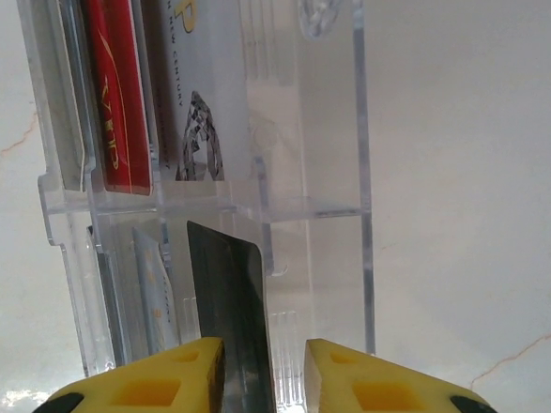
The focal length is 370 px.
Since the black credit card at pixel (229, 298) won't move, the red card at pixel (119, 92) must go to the right in the image to meet it.
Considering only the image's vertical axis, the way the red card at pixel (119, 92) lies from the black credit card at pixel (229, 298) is up.
